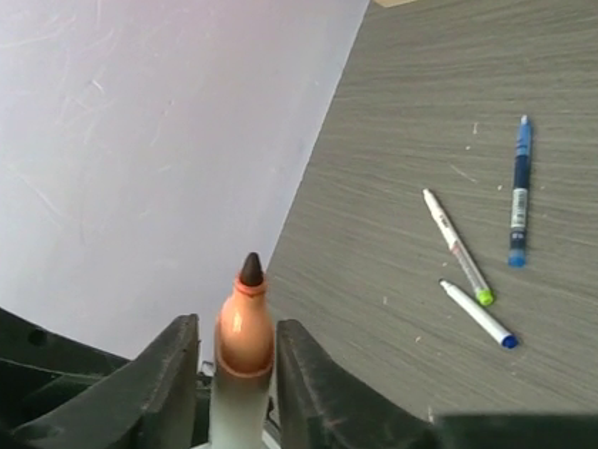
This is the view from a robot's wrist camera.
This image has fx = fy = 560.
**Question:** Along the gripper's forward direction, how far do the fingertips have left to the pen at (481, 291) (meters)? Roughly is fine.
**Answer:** The pen at (481, 291): 0.16 meters.

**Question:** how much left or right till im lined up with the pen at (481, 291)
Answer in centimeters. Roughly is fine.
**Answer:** 18 centimeters to the right or so.

